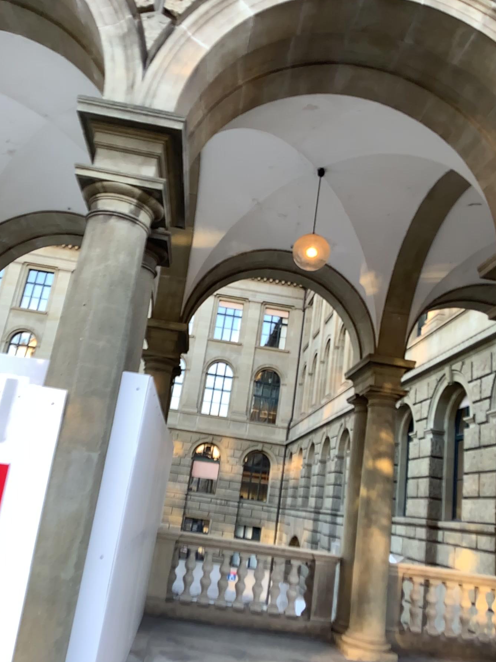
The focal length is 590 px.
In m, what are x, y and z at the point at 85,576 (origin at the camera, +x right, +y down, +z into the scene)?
(-0.82, 1.23, 2.98)

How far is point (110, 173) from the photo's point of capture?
11.0 ft

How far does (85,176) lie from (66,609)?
7.57 feet

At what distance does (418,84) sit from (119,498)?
3708 mm

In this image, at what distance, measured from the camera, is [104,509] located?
3173mm

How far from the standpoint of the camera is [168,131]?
136 inches

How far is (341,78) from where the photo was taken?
4681mm

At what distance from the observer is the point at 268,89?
4641 mm

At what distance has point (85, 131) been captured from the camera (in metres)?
3.47

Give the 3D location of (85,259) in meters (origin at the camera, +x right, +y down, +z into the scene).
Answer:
(-0.89, -0.39, 3.23)

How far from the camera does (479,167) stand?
4689 mm

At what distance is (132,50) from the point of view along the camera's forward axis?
357cm

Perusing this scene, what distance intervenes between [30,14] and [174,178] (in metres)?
2.08

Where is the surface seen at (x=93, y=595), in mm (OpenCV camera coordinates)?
(-788, 1349, 3021)

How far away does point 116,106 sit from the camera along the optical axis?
3379mm

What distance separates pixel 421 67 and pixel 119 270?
9.26 feet

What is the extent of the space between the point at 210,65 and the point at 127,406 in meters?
2.26

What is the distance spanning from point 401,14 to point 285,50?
2.77 feet
